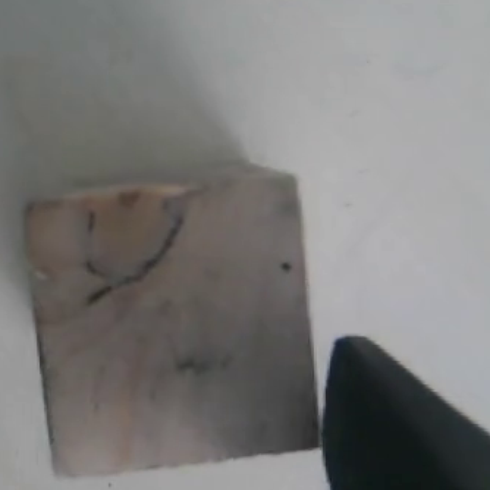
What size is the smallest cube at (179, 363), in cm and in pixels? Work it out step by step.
Real size ≈ 4.0 cm
Edge pixels: (157, 184), (192, 462)
Size in pixels = √((192 − 157)² + (462 − 184)²) = 280 px
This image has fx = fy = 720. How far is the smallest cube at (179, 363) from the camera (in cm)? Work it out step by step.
Distance = focal length × real size / size in pixels = 720 × 4.0 / 280 = 10.3 cm
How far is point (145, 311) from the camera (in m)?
0.10
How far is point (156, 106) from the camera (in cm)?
13.4
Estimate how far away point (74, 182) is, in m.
0.14
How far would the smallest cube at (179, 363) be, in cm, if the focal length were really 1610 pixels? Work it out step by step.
Distance = focal length × real size / size in pixels = 1610 × 4.0 / 280 = 23.0 cm
